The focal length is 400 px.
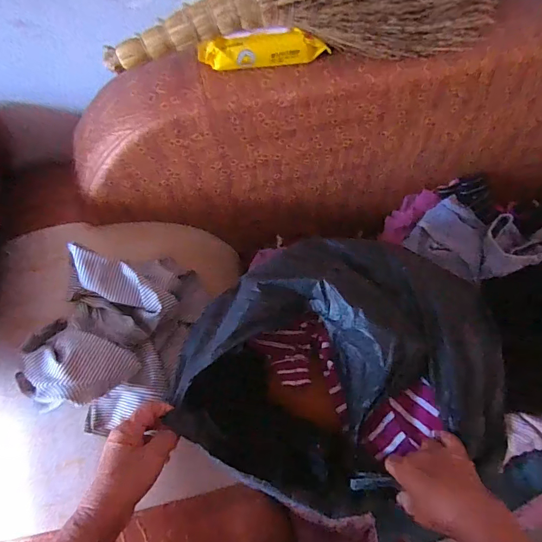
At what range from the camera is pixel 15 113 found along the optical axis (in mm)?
712

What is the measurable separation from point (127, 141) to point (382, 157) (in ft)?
1.36

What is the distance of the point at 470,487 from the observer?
0.39m

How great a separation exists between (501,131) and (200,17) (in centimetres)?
53.8

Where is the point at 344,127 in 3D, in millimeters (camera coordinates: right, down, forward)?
(114, -222, 618)

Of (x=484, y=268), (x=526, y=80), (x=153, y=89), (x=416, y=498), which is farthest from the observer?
(x=484, y=268)

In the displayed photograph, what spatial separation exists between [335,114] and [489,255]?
1.253ft

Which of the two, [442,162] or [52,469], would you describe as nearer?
[52,469]

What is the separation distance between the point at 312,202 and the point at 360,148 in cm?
13.9

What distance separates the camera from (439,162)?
2.377ft

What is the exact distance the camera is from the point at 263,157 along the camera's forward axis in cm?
63.0

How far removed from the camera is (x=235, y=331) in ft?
1.51

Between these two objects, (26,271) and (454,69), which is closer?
(454,69)

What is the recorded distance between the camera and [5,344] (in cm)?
63.0

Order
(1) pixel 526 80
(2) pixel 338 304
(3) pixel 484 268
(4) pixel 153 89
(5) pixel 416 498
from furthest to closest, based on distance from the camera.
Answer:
(3) pixel 484 268, (1) pixel 526 80, (4) pixel 153 89, (2) pixel 338 304, (5) pixel 416 498

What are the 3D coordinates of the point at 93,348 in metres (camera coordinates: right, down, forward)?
(-0.225, 0.098, 0.509)

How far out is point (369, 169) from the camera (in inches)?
27.82

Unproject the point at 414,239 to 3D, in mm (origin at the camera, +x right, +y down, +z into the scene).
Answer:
(271, -60, 753)

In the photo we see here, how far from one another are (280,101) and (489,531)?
548 millimetres

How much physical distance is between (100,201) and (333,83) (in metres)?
0.40

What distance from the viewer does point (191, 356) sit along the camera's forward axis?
0.48 metres

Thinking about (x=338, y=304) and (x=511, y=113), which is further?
(x=511, y=113)

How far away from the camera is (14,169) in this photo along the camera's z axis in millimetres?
752
